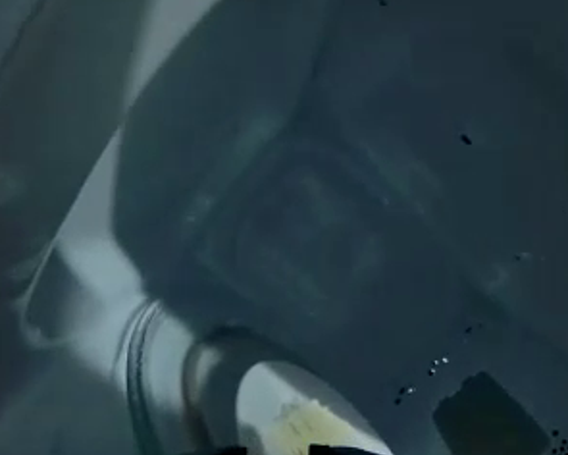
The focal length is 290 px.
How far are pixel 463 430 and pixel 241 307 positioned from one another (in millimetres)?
230

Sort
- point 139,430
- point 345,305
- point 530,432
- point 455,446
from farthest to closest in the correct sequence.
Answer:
point 345,305
point 455,446
point 530,432
point 139,430

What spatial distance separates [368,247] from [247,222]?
0.116m

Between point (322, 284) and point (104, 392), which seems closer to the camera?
point (104, 392)

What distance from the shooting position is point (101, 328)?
11.8 centimetres

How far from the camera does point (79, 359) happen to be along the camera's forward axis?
98mm

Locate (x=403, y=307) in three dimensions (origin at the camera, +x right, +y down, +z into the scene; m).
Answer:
(0.125, 0.079, 0.281)

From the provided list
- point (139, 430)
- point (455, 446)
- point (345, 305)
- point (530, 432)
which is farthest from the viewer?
point (345, 305)

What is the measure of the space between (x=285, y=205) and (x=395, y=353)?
0.648ft

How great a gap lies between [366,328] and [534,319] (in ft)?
0.525

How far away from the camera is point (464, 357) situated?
0.247 m

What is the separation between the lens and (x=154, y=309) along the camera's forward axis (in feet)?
0.536

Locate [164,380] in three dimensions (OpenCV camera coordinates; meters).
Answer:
(-0.059, 0.072, 0.122)

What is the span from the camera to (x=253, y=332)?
0.236 meters

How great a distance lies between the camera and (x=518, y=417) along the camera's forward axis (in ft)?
0.515

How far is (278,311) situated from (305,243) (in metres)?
0.070

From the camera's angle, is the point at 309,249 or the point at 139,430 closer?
the point at 139,430

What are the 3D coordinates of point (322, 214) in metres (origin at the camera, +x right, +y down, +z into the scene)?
(0.035, -0.012, 0.271)

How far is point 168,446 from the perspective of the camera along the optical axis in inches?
3.62

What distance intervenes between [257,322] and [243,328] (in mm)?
27

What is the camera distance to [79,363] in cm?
9.7

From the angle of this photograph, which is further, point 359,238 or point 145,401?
point 359,238

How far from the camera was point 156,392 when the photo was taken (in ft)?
0.370
